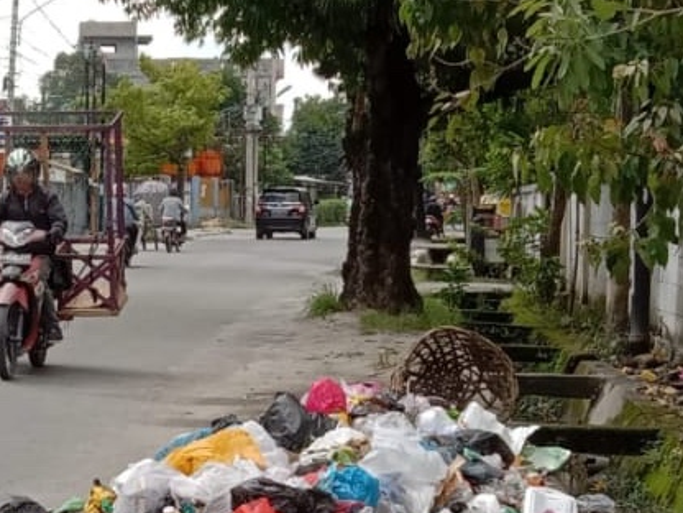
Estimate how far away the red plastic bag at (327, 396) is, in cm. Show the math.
Endpoints: (301, 399), (347, 399)
True size ~ 27.4 cm
Apparent size = 347 - 301 = 46 px
Focal length ~ 1400 px
Distance from the camera = focal length * true size / apparent size = 1400 * 27.4 / 46 = 833.9 cm
